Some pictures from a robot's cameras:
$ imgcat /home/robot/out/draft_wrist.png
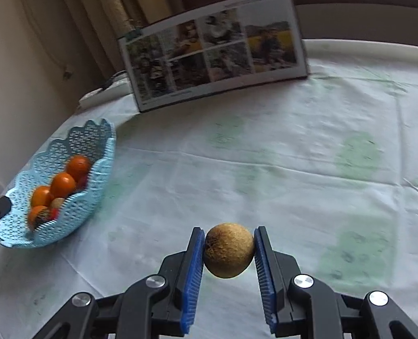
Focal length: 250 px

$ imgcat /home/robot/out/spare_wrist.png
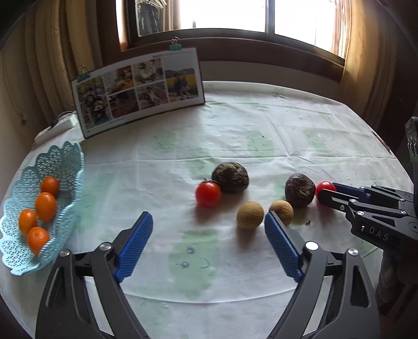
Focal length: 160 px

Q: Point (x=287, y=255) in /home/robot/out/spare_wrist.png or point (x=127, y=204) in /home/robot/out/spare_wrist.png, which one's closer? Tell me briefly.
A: Point (x=287, y=255) in /home/robot/out/spare_wrist.png.
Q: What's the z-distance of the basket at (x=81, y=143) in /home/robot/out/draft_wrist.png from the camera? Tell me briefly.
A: About 34.8 centimetres.
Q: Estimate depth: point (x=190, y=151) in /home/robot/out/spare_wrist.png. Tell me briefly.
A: I'd estimate 23.1 centimetres.
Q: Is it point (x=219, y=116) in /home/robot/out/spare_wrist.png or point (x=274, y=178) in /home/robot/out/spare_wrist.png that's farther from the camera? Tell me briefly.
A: It would be point (x=219, y=116) in /home/robot/out/spare_wrist.png.
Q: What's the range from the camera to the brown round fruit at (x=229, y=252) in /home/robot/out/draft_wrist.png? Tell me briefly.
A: Its depth is about 10.8 centimetres.
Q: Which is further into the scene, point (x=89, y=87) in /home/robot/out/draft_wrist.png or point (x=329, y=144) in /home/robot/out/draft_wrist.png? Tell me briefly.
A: Probably point (x=89, y=87) in /home/robot/out/draft_wrist.png.
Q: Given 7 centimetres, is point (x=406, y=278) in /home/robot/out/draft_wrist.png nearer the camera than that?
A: nope
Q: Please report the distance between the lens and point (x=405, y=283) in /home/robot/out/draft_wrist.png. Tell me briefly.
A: Estimated at 10.8 centimetres.
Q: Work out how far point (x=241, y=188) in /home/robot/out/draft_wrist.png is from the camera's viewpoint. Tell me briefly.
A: 22.0 centimetres or so.
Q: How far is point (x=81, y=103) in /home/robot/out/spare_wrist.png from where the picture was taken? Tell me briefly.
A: That's 24.3 centimetres.
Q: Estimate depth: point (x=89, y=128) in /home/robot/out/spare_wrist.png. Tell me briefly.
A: It's 27.4 centimetres away.
